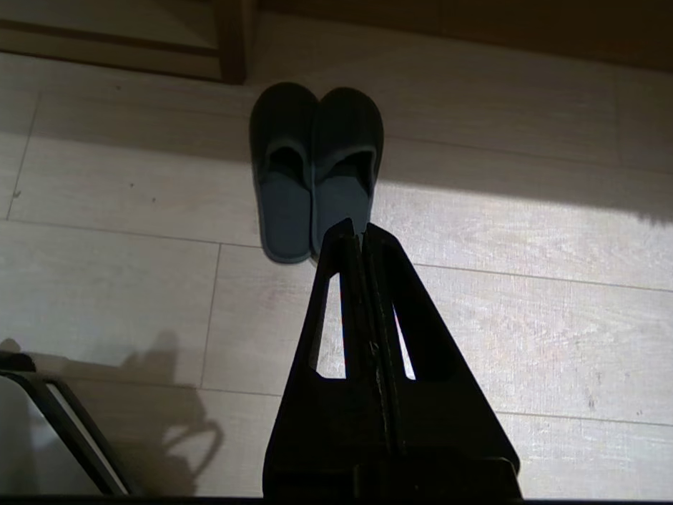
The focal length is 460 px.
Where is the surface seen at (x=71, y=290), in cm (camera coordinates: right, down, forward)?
(-34.8, 4.9, 59.2)

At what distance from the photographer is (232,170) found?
0.66 meters

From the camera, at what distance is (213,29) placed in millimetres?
617

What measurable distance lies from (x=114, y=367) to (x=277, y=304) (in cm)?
22.2

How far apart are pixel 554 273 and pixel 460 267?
0.469 feet

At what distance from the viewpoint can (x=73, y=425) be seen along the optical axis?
364 mm

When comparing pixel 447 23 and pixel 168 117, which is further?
pixel 447 23

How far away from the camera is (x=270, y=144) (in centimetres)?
60.7

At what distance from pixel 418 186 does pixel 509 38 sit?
0.31 meters

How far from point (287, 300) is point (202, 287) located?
117 millimetres

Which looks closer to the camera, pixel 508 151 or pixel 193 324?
pixel 193 324

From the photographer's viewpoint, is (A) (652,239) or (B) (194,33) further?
(A) (652,239)

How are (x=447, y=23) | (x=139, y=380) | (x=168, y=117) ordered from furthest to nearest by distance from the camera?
1. (x=447, y=23)
2. (x=168, y=117)
3. (x=139, y=380)

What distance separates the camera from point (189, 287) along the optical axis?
2.015 feet

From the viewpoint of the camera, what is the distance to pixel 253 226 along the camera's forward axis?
0.65 metres

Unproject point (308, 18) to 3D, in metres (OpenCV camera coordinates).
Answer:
(-0.045, -0.370, 0.723)

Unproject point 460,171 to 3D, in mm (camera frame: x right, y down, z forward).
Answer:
(186, -123, 703)

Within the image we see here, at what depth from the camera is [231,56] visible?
2.061ft

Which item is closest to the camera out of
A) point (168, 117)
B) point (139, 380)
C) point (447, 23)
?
point (139, 380)

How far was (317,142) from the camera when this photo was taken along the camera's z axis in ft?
2.07

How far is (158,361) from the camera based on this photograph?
1.930 feet

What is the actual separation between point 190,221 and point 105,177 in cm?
13.4

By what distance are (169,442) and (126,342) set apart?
0.449 feet
